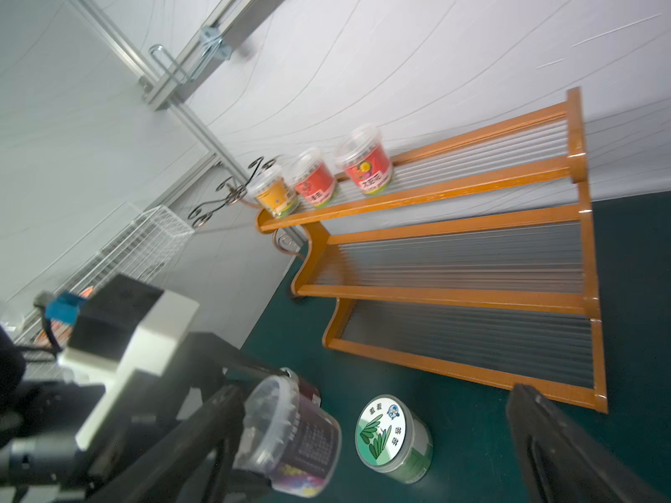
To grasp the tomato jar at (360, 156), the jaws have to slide left.
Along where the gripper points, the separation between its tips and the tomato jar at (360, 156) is 298 millimeters.
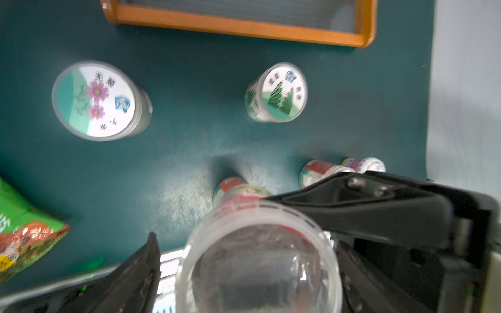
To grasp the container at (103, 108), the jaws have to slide left.
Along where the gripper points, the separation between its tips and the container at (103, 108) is 141 millimeters.
